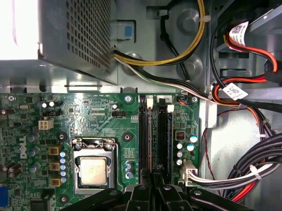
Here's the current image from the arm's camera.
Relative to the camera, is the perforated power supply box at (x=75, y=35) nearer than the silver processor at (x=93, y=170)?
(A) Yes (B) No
A

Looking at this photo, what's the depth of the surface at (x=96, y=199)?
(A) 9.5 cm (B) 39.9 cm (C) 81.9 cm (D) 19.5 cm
A

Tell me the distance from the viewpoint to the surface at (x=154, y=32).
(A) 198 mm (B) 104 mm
A

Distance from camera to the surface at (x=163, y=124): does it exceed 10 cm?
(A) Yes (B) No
A

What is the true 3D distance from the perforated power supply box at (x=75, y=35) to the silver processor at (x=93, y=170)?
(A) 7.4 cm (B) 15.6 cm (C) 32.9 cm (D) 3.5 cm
B

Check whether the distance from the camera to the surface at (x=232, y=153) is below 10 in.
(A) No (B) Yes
B

